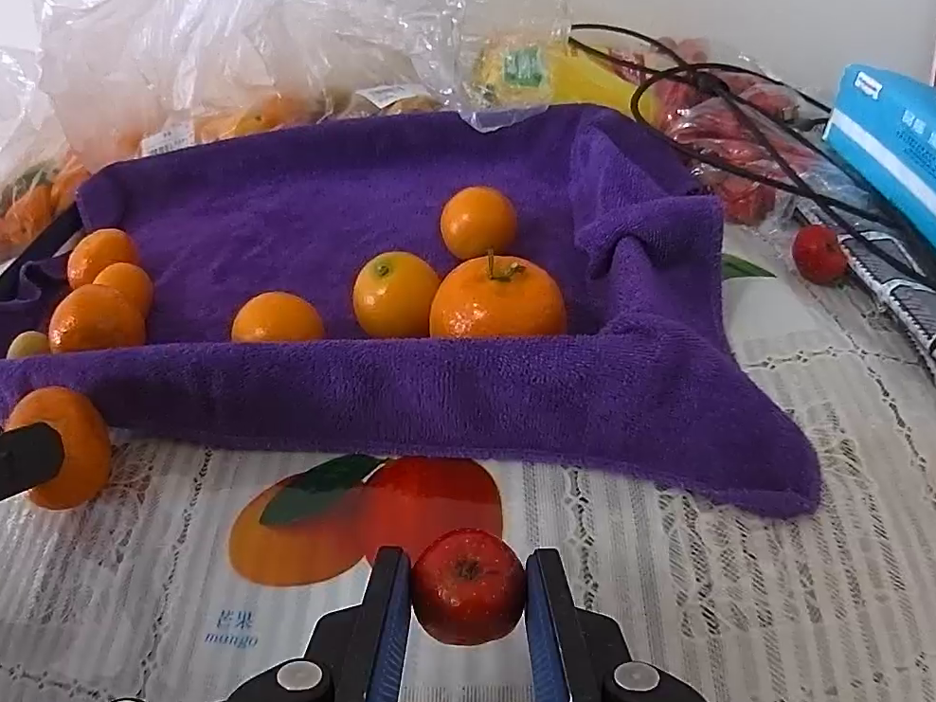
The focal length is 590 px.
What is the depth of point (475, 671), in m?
0.135
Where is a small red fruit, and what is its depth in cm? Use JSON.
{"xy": [469, 598], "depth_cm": 10.4}
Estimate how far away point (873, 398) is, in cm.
17.7
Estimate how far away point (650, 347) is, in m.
0.151
